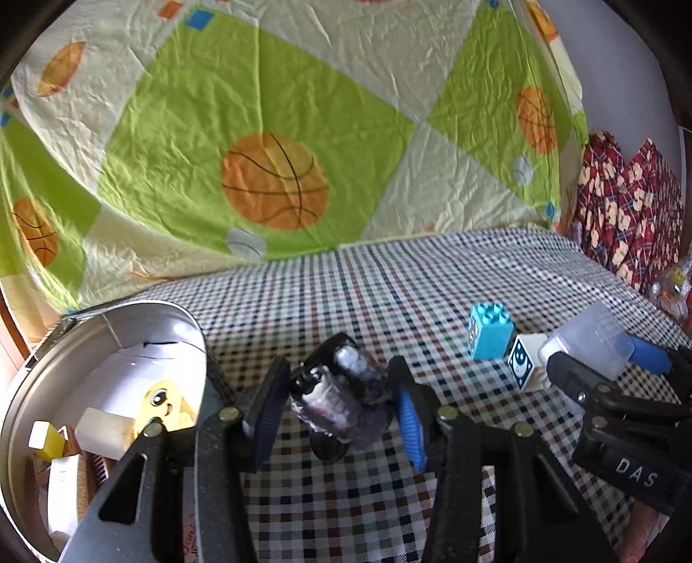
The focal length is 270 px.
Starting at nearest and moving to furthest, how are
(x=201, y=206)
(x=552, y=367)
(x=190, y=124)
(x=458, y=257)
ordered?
(x=552, y=367) → (x=190, y=124) → (x=201, y=206) → (x=458, y=257)

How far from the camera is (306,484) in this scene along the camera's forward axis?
13.2 centimetres

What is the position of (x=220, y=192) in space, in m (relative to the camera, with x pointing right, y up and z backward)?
(-0.173, 0.153, -0.342)

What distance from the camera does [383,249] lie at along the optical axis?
43.7 centimetres

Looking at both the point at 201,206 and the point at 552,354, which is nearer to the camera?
the point at 552,354

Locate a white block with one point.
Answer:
[106,433]

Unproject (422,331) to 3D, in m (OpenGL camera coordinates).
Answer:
(0.083, -0.035, -0.251)

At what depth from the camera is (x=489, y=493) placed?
4.22 inches

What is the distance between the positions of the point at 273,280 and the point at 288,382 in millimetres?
293

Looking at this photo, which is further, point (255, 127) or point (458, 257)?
point (458, 257)

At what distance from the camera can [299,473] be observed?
0.140 metres

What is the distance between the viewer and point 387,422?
0.097 metres

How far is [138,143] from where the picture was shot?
0.260 m

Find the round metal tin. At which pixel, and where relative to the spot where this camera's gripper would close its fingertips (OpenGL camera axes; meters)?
(129, 312), offset (-0.225, 0.017, -0.090)

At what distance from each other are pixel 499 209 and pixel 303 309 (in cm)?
43.3

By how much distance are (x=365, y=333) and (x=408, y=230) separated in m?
0.271

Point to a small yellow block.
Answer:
[45,440]

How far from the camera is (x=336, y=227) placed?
422 millimetres

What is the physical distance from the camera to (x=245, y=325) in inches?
11.37

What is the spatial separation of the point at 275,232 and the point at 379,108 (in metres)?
0.257
